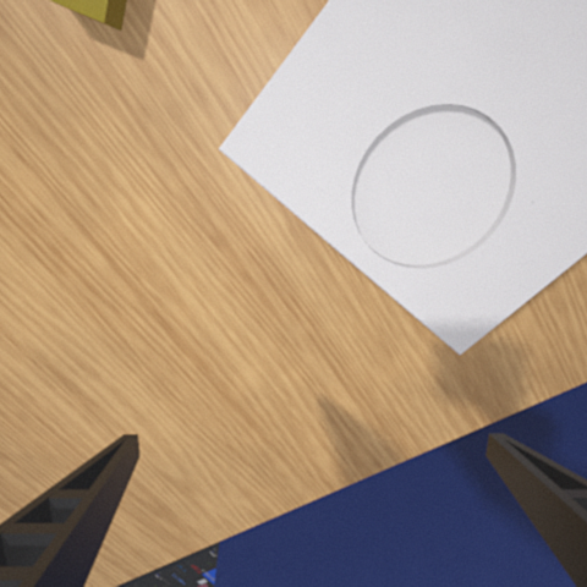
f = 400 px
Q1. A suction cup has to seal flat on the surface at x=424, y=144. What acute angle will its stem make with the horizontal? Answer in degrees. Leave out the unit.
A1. 90

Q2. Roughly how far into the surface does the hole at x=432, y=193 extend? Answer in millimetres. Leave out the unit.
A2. 4

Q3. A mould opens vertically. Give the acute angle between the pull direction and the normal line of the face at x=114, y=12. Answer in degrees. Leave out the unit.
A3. 90

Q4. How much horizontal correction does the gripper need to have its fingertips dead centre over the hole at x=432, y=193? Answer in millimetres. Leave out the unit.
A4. 67

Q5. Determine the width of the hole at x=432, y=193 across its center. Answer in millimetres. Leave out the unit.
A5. 54

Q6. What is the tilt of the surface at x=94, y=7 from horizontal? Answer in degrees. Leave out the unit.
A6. 0

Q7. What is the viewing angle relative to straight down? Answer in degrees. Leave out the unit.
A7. 25

